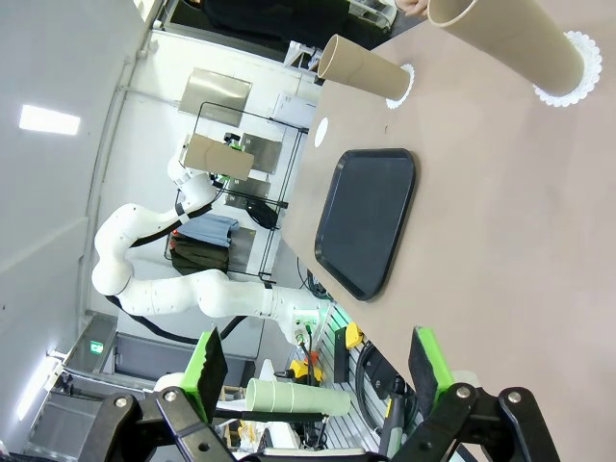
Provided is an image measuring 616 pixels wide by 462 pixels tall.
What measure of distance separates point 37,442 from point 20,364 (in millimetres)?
875

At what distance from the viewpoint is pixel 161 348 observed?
458.4 cm

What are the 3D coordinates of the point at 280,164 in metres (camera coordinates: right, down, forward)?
(-0.376, -1.025, 4.430)

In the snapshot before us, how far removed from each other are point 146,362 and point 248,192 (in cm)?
290.7

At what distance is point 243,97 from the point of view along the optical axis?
411.2 cm

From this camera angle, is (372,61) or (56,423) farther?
(56,423)

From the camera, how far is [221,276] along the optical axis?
1.023 m

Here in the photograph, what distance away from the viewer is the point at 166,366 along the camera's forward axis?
4.659m

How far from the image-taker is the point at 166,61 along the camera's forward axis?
3807 millimetres

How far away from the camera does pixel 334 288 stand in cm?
71.3

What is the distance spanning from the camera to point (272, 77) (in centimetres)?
415.7

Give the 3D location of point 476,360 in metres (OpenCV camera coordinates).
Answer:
(0.180, 0.126, 0.333)

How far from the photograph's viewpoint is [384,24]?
2682 millimetres

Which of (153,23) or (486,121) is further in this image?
(153,23)

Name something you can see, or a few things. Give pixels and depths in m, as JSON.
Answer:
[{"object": "small white disc", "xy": [320, 131], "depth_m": 1.045}, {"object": "tray", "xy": [371, 221], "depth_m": 0.623}]

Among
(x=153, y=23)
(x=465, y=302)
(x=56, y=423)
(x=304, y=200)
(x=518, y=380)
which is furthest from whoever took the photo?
(x=153, y=23)

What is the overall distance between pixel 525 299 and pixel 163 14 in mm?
5067

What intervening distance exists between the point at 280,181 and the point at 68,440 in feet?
13.248
